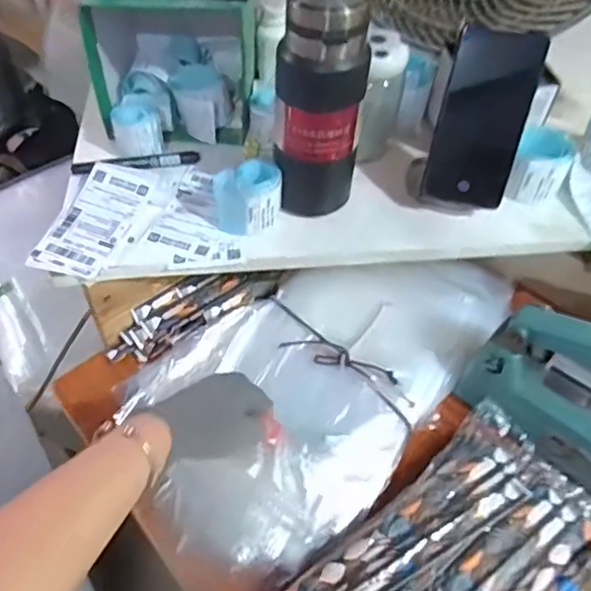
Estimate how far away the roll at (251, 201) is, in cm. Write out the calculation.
Edges: (248, 159), (248, 235)
Actual size parallel to the image plane ≈ 7.6 cm
Apparent size = 235 − 159 = 76 px
Focal length ≈ 580 px
Distance from the camera = focal length × actual size ÷ apparent size = 580 × 7.6 ÷ 76 = 58.0 cm
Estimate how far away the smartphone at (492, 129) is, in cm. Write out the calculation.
Edges: (505, 33), (458, 205)
Actual size parallel to the image plane ≈ 16.9 cm
Apparent size = √((505 − 458)² + (205 − 33)²) = 178 px
Distance from the camera = focal length × actual size ÷ apparent size = 580 × 16.9 ÷ 178 = 55.1 cm
